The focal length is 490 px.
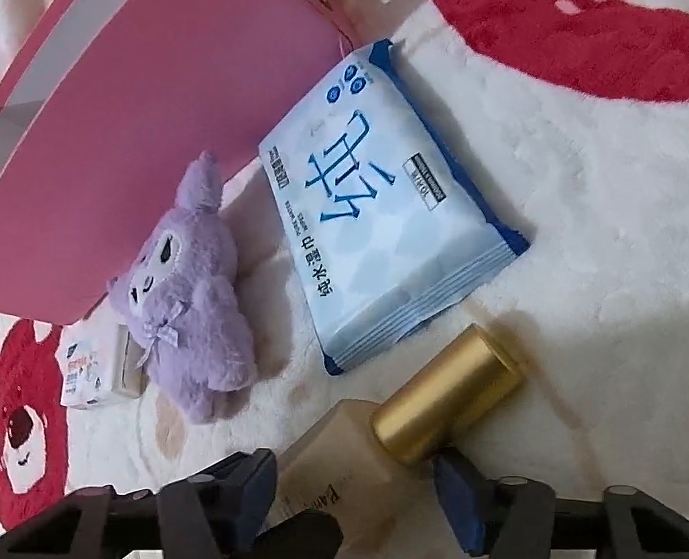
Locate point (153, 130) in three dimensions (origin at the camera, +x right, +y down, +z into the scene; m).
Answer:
(-0.089, -0.072, 0.217)

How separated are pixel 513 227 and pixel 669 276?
0.176ft

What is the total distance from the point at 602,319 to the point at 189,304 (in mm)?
160

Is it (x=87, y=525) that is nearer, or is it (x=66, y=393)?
(x=87, y=525)

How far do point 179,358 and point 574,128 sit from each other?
0.578 ft

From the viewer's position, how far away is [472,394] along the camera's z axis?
124 millimetres

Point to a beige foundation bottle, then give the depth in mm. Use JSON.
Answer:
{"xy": [354, 460], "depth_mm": 125}

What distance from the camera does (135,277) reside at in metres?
0.236

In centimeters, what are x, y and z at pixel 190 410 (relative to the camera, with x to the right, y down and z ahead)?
(-6.7, 5.5, 20.3)

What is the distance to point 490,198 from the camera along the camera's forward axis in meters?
0.165

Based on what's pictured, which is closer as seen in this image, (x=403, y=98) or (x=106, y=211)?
(x=403, y=98)

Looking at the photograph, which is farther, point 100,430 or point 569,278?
point 100,430

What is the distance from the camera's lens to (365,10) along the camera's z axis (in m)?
0.236

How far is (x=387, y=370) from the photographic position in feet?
0.567

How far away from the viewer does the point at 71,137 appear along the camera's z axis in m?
0.200

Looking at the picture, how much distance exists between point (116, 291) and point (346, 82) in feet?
0.546

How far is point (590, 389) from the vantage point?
126 millimetres

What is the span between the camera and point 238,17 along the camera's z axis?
18.0cm
